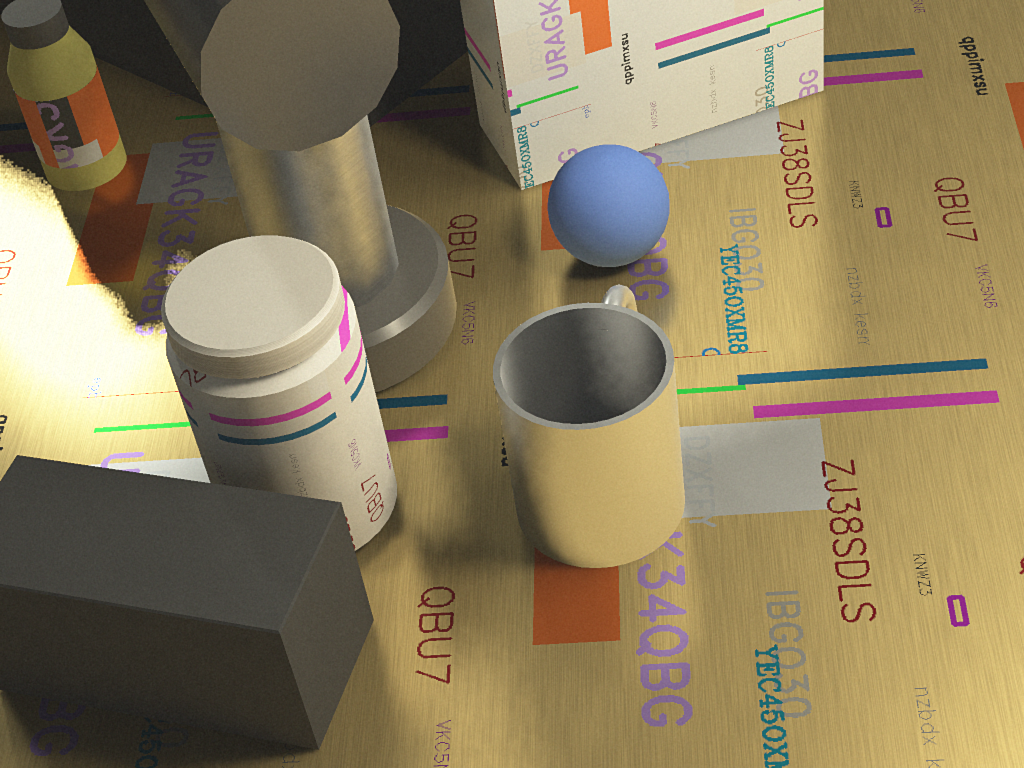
Operator: does the jar at (279,377) sit closer to the lens than the surface at (573,254) does
Reply YES or NO.
Robot: YES
Operator: Compared with the mug at (600,466), is the bottle at (61,97) closer to the camera? Reply YES or NO.
Robot: NO
Operator: Judging from the image, how far is the bottle at (61,97) from the surface at (250,628)? Give it in mm. Just the number.
Robot: 383
Operator: How far back from the lens is the ball at (608,205)? Give it in mm. Just the number.
Robot: 817
Operator: How far away from the viewer does the surface at (250,497) sit? Give it in mm. Just the number.
Robot: 679
Operator: So how far away from us is the surface at (515,461) in this picture? Give it in mm. Just the number.
Robot: 709
Operator: Please report the distance between the lens and the surface at (676,162). Give it in mm. Just the number.
Robot: 908
Operator: the surface at (843,258) vs the surface at (250,628), which is further away
Robot: surface at (843,258)
